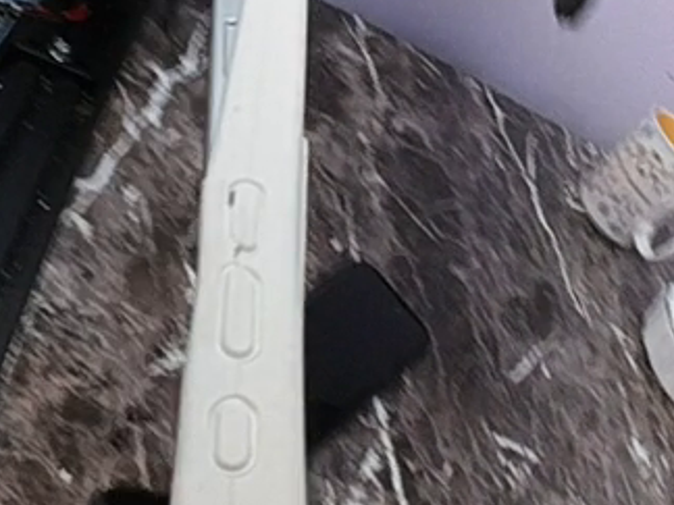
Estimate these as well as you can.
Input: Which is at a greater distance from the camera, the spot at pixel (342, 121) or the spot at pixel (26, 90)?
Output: The spot at pixel (342, 121).
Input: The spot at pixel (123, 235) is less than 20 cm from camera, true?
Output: No.
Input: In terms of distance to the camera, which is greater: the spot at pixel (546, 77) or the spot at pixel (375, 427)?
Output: The spot at pixel (546, 77).
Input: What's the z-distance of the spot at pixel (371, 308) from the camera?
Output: 44.5 cm.
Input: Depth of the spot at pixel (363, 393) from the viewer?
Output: 41.0 cm.
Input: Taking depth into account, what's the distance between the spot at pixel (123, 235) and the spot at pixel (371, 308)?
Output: 15.8 cm.
